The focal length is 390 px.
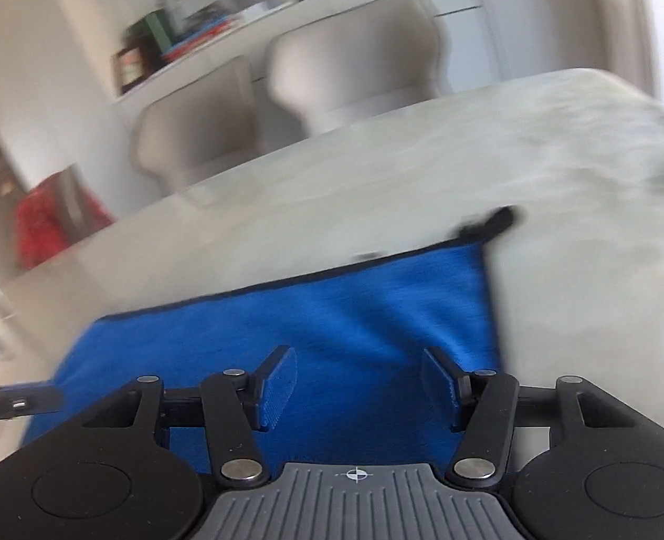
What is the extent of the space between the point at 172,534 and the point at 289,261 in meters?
0.246

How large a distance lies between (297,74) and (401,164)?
0.724 meters

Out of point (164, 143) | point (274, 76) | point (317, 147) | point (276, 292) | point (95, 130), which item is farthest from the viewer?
point (95, 130)

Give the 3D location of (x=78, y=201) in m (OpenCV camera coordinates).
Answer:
(-0.758, -0.199, 0.980)

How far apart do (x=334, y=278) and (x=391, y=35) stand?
843 millimetres

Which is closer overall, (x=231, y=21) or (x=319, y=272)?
(x=319, y=272)

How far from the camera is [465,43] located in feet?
3.192

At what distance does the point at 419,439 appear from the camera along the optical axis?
0.142 m

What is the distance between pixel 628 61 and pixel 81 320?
139.0cm

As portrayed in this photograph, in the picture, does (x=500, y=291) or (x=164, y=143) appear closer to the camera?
(x=500, y=291)

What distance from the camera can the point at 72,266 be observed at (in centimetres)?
55.7

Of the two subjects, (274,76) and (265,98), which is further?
(265,98)

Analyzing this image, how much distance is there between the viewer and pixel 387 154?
0.354 m

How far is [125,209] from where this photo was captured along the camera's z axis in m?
1.513

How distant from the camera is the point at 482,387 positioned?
9.0cm

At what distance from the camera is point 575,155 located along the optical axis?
240mm

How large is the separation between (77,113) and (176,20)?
0.548 m

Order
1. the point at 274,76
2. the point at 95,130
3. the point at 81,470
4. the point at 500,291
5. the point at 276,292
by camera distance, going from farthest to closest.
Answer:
the point at 95,130 → the point at 274,76 → the point at 276,292 → the point at 500,291 → the point at 81,470

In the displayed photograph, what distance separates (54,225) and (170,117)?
53.1 cm

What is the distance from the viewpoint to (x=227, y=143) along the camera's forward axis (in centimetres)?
103.8

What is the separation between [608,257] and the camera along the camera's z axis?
16.7 cm

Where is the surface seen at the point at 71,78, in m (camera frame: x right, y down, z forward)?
(-1.016, -0.722, 1.127)

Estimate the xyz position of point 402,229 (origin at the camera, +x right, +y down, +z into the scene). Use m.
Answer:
(0.047, -0.027, 0.257)
